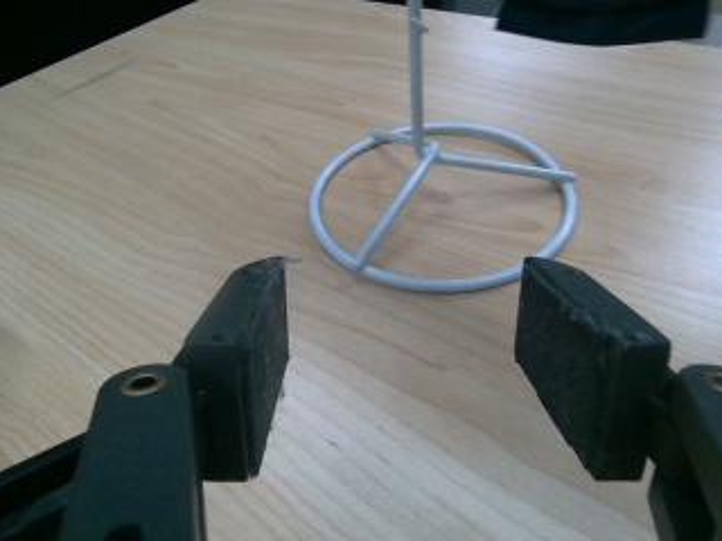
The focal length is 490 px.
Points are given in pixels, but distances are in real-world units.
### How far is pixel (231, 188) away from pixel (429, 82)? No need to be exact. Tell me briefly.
I get 0.17 m.

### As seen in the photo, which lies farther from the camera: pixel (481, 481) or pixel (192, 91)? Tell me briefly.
Pixel (192, 91) is more distant.

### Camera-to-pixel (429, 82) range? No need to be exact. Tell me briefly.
I'd estimate 0.35 m.

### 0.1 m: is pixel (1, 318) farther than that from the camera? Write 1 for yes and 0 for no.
1

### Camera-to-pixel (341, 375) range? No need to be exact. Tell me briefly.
About 0.19 m from the camera.

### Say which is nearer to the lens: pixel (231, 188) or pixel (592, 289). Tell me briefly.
It looks like pixel (592, 289) is nearer.

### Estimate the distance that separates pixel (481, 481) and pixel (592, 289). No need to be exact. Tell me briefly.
approx 0.10 m

